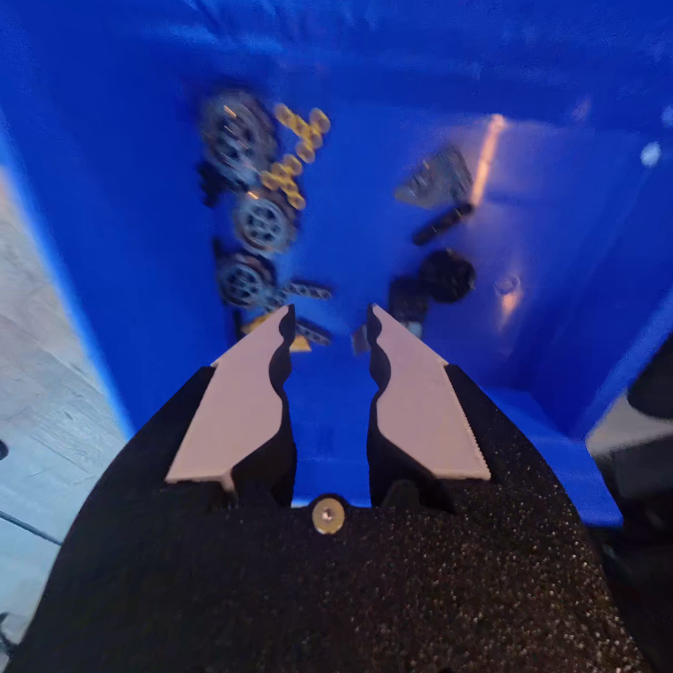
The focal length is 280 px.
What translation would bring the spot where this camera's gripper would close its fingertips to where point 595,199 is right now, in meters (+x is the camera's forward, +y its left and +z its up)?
(0.019, -0.158, 0.069)

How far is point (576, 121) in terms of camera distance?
146mm

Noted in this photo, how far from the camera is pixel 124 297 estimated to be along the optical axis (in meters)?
0.121

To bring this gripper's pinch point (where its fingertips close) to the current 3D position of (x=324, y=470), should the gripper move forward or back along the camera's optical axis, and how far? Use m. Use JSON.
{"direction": "forward", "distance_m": 0.026}

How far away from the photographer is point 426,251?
189 millimetres

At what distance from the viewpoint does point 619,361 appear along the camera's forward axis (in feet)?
0.585

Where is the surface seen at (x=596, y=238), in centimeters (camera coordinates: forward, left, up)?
(18.4, -16.9, 6.4)

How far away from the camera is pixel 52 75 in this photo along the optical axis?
3.35 inches

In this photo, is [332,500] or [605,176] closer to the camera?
[332,500]

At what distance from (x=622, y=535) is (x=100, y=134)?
1696mm

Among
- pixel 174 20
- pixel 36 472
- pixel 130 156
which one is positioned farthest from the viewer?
pixel 36 472

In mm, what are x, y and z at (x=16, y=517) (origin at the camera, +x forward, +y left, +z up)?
(1634, 1853, -1050)

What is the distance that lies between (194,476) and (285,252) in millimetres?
154

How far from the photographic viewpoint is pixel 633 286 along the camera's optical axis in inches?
6.74

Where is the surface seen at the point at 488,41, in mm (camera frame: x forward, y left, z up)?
(88, -47, 92)

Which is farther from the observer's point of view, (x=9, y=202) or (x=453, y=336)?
(x=9, y=202)

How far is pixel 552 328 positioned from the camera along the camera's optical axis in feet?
0.715

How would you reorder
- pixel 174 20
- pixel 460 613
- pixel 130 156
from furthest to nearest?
pixel 130 156 → pixel 174 20 → pixel 460 613

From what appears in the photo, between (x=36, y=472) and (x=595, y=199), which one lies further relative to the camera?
(x=36, y=472)

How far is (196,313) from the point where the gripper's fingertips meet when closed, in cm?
9.2

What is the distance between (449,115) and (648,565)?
1469 mm

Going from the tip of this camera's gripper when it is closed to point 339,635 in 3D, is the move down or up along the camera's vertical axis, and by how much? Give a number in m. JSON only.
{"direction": "down", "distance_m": 0.056}

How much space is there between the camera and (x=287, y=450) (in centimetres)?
7.2

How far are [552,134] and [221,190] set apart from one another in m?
0.188

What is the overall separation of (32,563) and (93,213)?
3123 mm

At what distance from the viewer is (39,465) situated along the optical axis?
1.402m

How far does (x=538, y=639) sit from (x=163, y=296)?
170 millimetres
